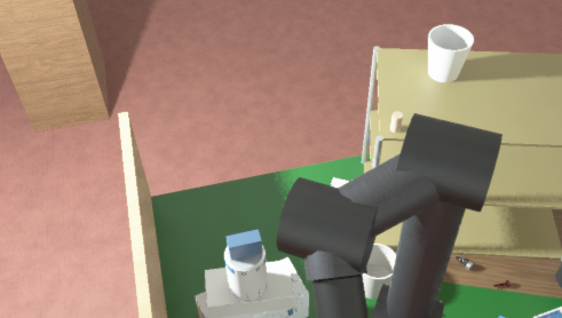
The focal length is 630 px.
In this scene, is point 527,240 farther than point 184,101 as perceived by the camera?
No

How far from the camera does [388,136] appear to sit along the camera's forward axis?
3.815 feet

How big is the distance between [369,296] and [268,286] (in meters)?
0.25

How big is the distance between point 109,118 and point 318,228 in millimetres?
2117

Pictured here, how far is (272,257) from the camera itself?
1.42 meters

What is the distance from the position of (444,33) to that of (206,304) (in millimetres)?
710

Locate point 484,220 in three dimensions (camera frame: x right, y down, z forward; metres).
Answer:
(0.478, 0.144, 1.467)

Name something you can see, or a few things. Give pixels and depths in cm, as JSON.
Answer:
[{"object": "block", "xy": [244, 244], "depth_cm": 109.5}, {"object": "cup", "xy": [446, 60], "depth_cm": 121.2}]

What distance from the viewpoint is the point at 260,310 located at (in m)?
1.21

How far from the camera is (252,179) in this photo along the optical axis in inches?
62.16

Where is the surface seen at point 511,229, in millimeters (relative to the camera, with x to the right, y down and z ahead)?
(533, 163, 1447)

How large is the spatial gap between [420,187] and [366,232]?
0.09m

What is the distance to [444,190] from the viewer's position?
0.81m

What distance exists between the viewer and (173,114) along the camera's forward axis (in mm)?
2772

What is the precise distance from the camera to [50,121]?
105.99 inches

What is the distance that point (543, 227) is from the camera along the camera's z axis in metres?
1.45
